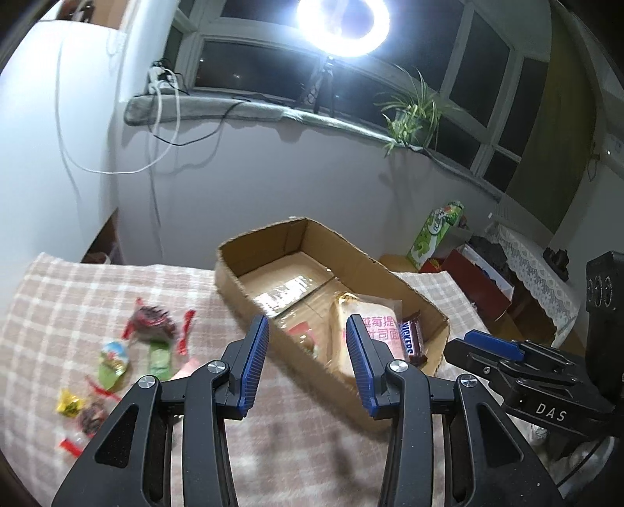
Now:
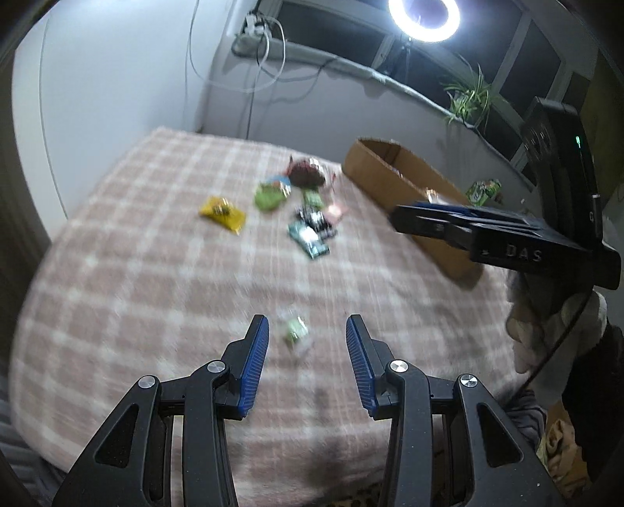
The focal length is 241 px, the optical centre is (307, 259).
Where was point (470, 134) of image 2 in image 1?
[418, 158]
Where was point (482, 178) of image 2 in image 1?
[440, 204]
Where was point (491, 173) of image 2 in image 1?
[450, 195]
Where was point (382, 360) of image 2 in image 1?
on the gripper
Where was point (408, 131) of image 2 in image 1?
[341, 172]
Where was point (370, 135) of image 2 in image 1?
[296, 187]
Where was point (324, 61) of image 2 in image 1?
[225, 109]
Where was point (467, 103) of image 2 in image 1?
[410, 123]
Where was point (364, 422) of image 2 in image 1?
out of view
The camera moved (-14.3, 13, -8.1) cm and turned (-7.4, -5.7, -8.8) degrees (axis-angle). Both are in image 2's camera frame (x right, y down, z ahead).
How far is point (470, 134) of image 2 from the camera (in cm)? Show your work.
Same point in image 1: (418, 158)
Lens distortion: too large to triangulate
Depth by eye ≈ 68.8 cm
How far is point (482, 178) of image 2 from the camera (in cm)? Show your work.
Same point in image 1: (440, 204)
Lens distortion: too large to triangulate
Depth by eye ≈ 83.9 cm
